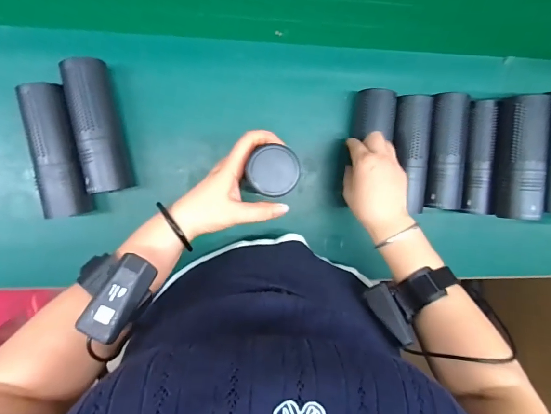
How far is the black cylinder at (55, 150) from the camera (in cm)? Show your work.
Edge pixels: (38, 82), (70, 216)
Real size ≈ 17.8 cm
Apparent size = √((70 - 38)² + (216 - 82)²) = 138 px
Focal length ≈ 360 px
Depth = focal length · real size / apparent size = 360 · 17.8 / 138 = 46.4 cm
